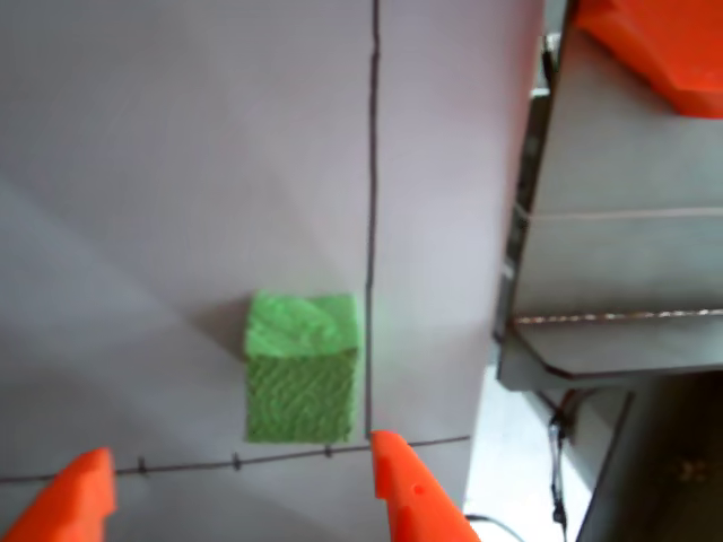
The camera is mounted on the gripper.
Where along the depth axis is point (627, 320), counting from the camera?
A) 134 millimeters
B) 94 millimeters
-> A
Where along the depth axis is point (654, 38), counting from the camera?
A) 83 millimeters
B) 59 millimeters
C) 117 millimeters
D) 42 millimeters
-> A
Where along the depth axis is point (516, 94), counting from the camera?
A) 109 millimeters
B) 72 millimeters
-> A
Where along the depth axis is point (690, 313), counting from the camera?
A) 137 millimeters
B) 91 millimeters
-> A
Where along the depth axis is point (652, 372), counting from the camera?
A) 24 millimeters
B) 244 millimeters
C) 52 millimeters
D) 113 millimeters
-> D
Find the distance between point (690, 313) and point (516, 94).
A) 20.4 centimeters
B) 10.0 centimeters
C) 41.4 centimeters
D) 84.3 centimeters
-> B
